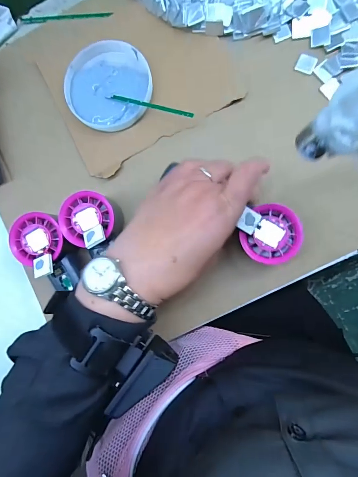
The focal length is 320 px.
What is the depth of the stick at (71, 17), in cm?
39.2
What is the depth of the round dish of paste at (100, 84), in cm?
37.4
